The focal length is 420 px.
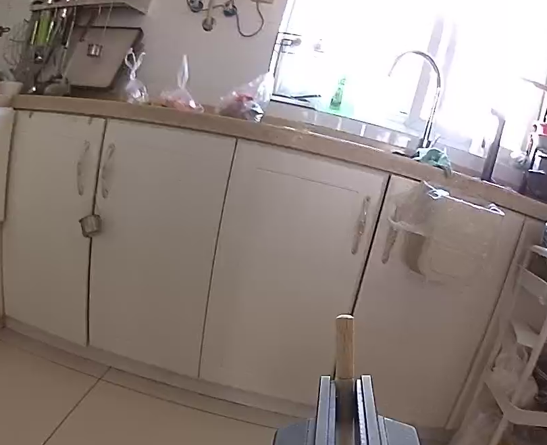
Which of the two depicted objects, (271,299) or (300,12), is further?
(300,12)

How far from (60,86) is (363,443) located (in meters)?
1.567

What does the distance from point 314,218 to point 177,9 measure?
1071 mm

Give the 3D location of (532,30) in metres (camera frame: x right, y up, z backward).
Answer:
(1.001, 0.835, -1.331)

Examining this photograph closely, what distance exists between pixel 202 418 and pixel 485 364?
2.608ft

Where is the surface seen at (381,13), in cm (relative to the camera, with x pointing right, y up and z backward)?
(37.6, 81.8, -141.9)

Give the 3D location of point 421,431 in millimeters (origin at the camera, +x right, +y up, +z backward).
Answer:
(420, -600, -1039)

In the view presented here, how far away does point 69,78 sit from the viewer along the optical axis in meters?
1.368

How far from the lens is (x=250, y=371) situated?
1085mm

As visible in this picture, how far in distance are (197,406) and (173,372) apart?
11.9cm

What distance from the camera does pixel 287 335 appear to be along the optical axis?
3.422ft

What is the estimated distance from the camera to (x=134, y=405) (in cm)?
103.4

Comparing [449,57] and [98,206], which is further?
[449,57]

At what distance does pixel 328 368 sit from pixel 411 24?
1269 mm

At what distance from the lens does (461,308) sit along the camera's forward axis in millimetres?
952

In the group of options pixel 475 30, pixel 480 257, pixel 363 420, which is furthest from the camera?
pixel 475 30

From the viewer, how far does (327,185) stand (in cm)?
96.5

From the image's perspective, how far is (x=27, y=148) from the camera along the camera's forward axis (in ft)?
3.452

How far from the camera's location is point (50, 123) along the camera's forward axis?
1.032 meters

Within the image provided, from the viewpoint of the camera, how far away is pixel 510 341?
842 mm

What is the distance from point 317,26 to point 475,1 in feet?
2.113

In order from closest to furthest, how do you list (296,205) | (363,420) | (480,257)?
(363,420), (480,257), (296,205)
